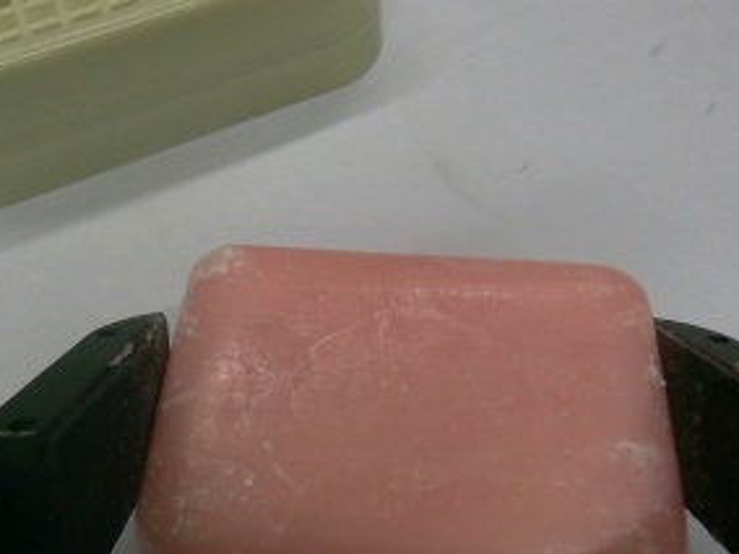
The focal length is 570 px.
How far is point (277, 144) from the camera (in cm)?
14.0
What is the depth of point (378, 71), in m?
0.15
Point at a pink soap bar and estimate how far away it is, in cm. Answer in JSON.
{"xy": [412, 448], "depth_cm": 7.1}
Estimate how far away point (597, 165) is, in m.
0.14
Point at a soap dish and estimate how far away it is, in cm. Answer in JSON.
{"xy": [14, 94], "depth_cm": 11.3}
